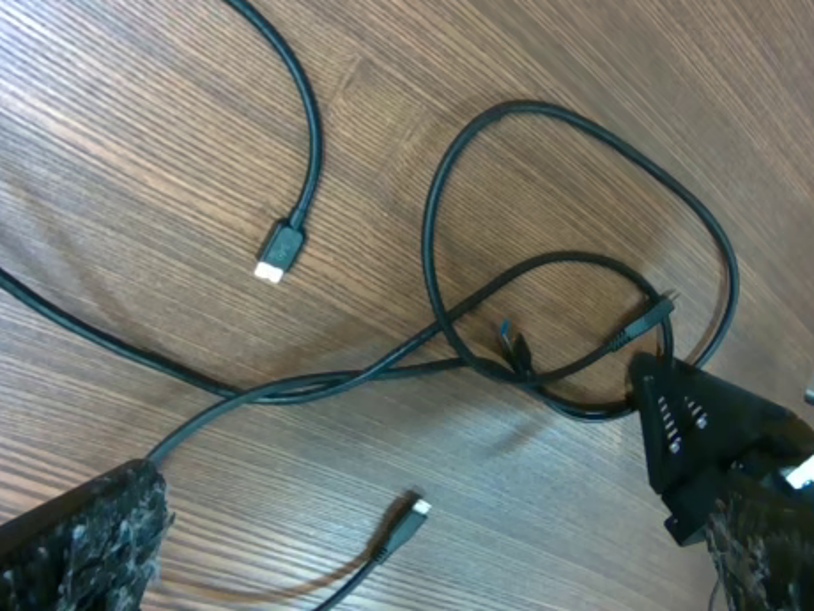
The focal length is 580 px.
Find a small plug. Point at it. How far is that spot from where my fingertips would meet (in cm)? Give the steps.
Where the fingertips would meet: at (439, 496), depth ≈ 9.5 cm
Small plug: at (285, 241), depth ≈ 25.7 cm
Forward = object depth − fingertip depth = 25.7 − 9.5 = 16.2 cm
Right of the fingertips ≈ -7.1 cm
Down from the fingertips ≈ -5.7 cm
Straight-line distance = √(forward² + right² + down²) = √(16.2² + (-7.1)² + (-5.7)²) = 18.6 cm
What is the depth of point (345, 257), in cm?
27.3
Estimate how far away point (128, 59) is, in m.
0.218
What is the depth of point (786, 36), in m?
0.331
